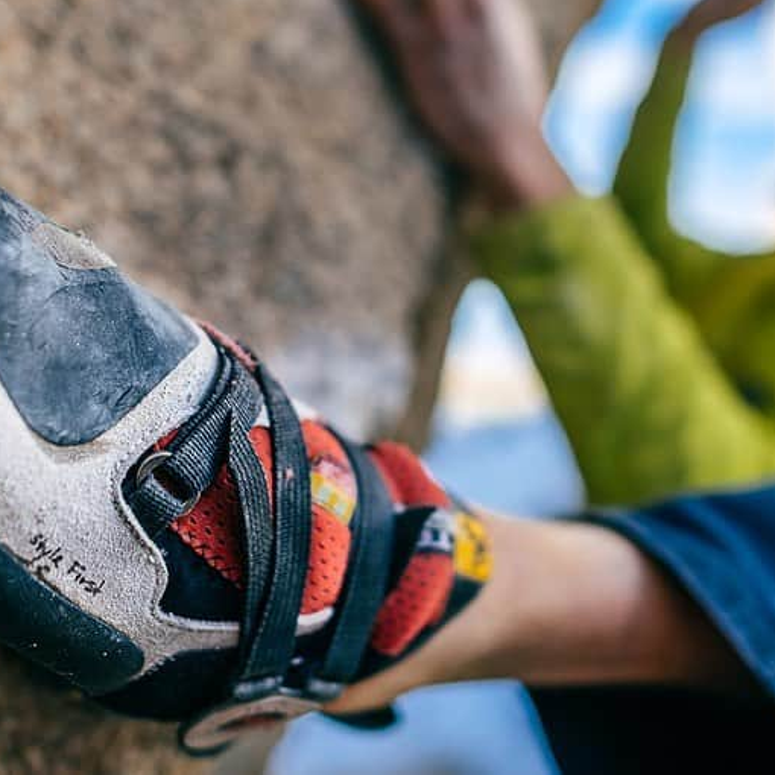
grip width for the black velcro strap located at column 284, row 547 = 15 mm
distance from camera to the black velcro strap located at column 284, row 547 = 259 mm
